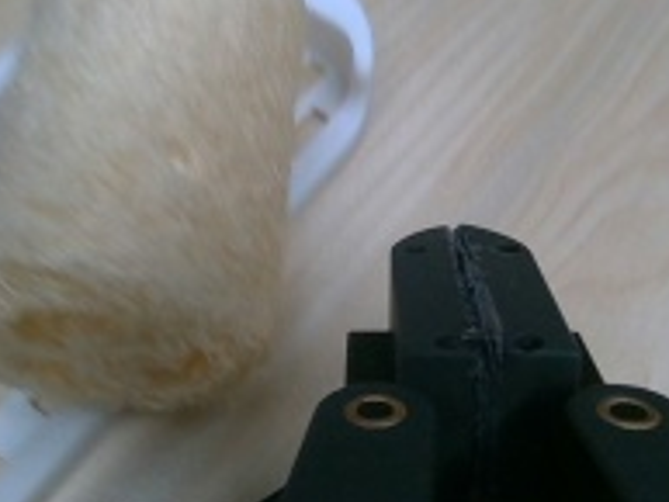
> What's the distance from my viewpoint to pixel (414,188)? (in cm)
~16.8 centimetres
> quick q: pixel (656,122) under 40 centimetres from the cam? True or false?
true
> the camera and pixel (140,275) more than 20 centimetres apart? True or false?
false
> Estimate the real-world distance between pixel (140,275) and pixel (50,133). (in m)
~0.025 metres
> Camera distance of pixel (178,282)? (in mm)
~114 millimetres
